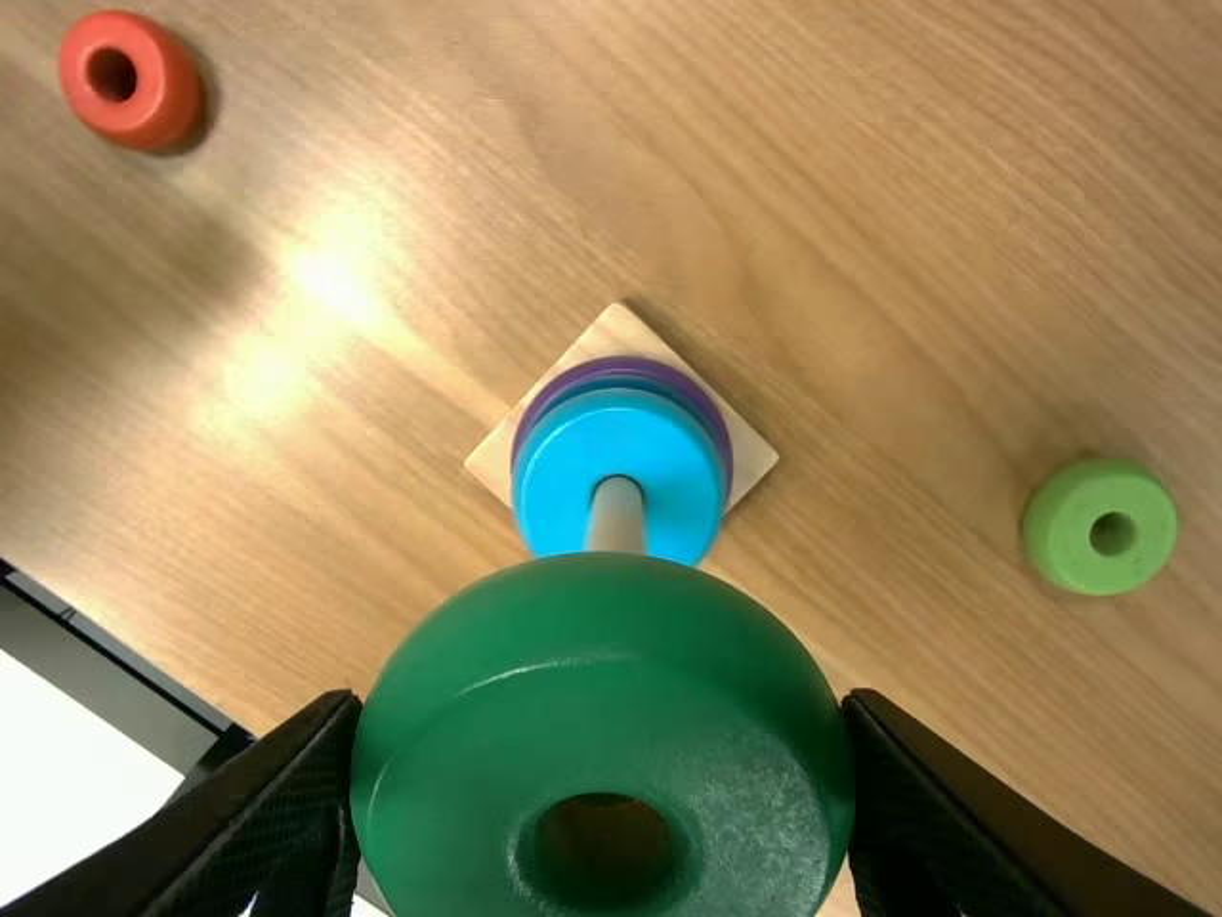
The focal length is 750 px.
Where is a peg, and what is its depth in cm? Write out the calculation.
Position in the image: (615, 518)
Opposite edges: (590, 514), (644, 514)
Size in pixels = 644 - 590 = 54 px
Physical size ≈ 1.3 cm
Distance = focal length × physical size / size in pixels = 750 × 1.3 / 54 = 18.1 cm
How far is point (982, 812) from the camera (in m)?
0.062
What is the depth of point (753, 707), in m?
0.074
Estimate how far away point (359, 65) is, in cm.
26.4
